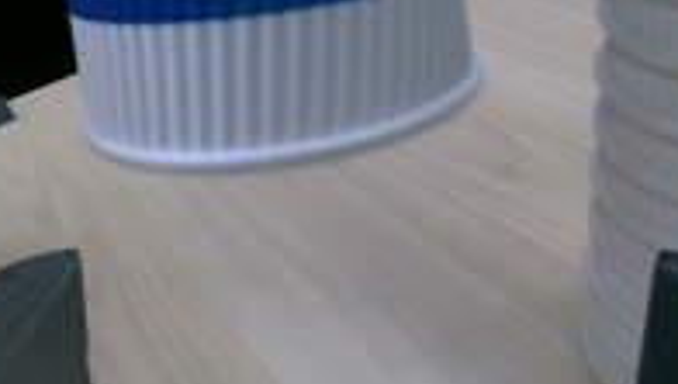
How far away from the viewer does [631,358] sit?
20.4cm

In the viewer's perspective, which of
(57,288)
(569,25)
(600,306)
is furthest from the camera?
(569,25)

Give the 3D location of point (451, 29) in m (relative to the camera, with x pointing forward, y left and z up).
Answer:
(0.123, -0.018, 0.026)

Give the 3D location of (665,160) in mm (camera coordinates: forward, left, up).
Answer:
(168, -71, 6)

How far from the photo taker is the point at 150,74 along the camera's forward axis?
0.115m

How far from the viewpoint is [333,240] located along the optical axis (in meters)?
0.300

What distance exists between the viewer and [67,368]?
0.294 feet

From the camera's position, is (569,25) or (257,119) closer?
(257,119)

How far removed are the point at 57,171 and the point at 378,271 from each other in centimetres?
20.0

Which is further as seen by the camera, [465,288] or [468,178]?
[468,178]

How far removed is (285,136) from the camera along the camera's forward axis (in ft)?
0.379

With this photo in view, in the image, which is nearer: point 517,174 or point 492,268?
point 492,268

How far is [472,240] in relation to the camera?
0.940 ft

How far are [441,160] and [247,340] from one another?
12.6 cm

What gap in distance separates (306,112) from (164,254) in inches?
8.34

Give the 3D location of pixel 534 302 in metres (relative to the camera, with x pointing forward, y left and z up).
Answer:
(0.254, -0.065, -0.037)

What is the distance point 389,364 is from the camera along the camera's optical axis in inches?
9.47

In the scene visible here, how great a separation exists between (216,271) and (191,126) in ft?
0.608

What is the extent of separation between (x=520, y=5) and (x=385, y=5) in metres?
0.373

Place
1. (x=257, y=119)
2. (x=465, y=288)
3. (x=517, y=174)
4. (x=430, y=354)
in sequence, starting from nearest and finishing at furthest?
(x=257, y=119)
(x=430, y=354)
(x=465, y=288)
(x=517, y=174)

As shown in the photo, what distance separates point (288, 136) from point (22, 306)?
0.048 metres

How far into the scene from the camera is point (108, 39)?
4.65 inches

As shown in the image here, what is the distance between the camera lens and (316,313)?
267 mm
